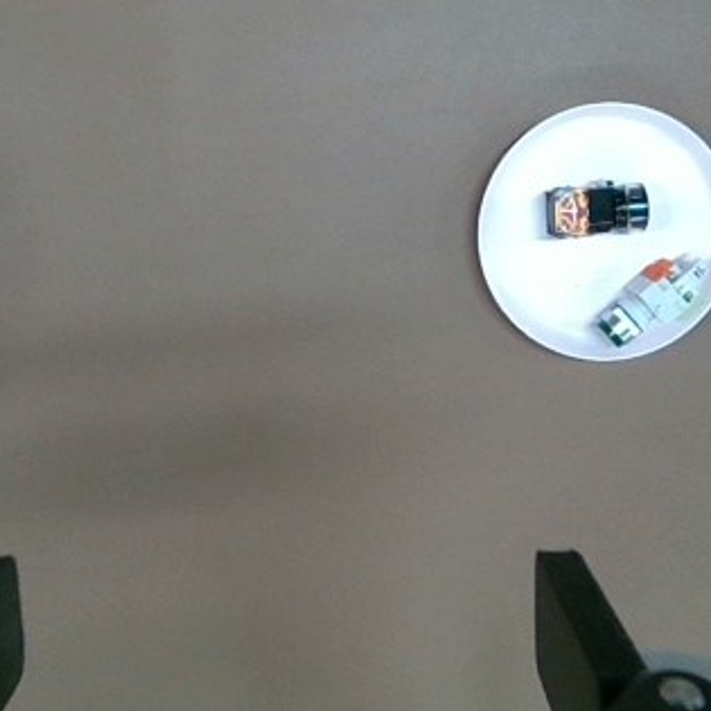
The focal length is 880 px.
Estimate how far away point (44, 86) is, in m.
0.632
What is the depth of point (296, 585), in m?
0.666
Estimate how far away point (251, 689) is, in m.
0.676
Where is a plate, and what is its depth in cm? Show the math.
Location: (551, 287)
Edges: (608, 102), (608, 360)
Size in the image = 360 − 102 = 258 px
True size ≈ 18.4 cm
Distance from the camera = focal length × true size ÷ size in the image = 880 × 18.4 ÷ 258 = 62.8 cm
